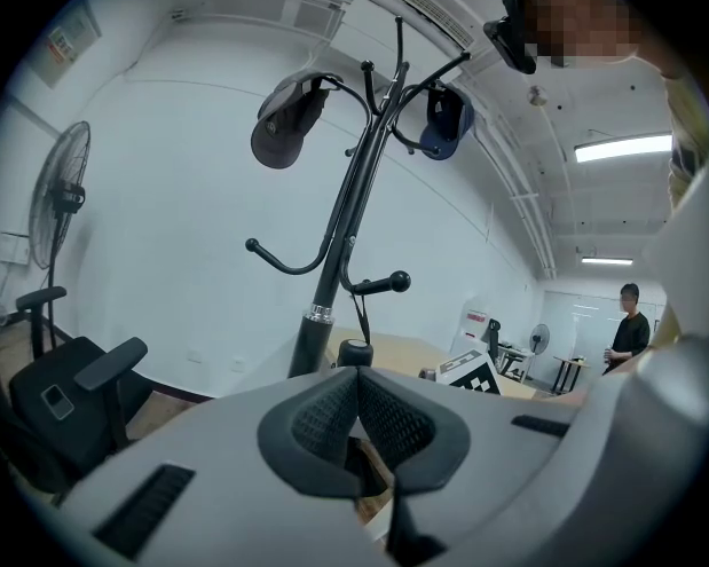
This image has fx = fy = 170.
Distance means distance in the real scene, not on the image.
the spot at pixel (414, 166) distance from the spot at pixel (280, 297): 156.2 cm.
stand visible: Yes.
